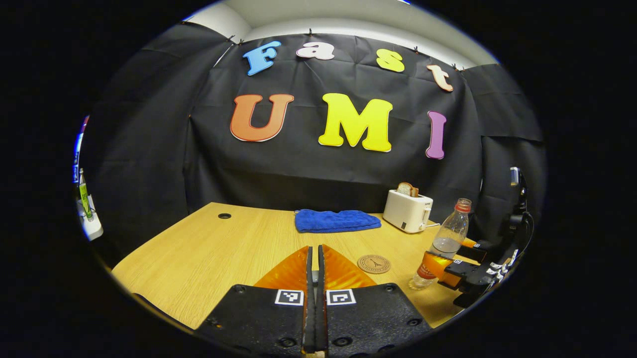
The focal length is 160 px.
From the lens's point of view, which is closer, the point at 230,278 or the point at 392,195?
the point at 230,278

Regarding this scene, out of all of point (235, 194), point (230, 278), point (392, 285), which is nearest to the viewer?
point (392, 285)

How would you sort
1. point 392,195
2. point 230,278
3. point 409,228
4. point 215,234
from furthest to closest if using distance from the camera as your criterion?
point 392,195, point 409,228, point 215,234, point 230,278

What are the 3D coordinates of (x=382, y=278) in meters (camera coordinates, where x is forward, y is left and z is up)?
(0.269, -0.151, -0.247)

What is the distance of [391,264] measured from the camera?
0.32 m

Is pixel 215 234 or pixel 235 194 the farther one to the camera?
pixel 235 194

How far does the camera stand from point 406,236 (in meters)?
0.48

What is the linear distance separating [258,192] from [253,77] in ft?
2.43

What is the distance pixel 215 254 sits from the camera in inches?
11.55

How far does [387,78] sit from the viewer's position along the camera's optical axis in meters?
0.65

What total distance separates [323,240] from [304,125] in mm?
543

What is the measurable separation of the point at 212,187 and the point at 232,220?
0.31 meters

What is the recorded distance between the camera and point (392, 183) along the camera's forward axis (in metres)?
0.69

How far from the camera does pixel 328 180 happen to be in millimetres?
681

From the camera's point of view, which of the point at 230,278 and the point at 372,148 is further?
the point at 372,148

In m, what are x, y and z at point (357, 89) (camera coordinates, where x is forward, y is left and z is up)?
(0.657, -0.212, 0.520)

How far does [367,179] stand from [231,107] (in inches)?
31.40

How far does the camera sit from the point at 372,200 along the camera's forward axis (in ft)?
2.33

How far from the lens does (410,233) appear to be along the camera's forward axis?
1.615 ft

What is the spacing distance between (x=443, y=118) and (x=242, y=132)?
1.09 meters

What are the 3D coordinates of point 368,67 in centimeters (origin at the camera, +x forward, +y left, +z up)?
(64.9, -30.5, 74.0)

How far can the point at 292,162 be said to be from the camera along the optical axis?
2.223ft

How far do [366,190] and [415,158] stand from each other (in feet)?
1.04
